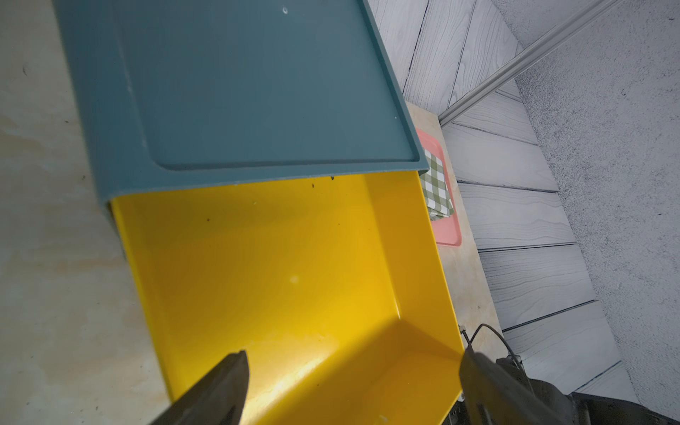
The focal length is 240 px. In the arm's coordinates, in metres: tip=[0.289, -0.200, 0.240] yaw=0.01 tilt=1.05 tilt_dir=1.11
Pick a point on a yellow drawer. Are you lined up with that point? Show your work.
Yellow drawer: pixel (294, 256)
Where the gripper would land if lowered vertically: (267, 348)
Error right in the image ~ 0.011 m
Error up in the image ~ 0.058 m
Image right, in the arm's axes = (cos(yaw), sin(yaw)) = (cos(0.01), sin(0.01)) = (1.000, 0.010)
Image up, in the arm's axes = (-sin(yaw), cos(yaw)) = (-0.010, 1.000)
Move = error right * image right + error up * image up = 0.011 * (1.000, 0.010) + 0.058 * (-0.010, 1.000) = (0.010, 0.058) m
New position = tip + move = (0.289, -0.200) + (0.010, 0.058) = (0.299, -0.142) m
Length of the move = sqrt(0.010**2 + 0.058**2) = 0.059 m
Lined up (within 0.02 m)? 0.059 >= 0.02, so no
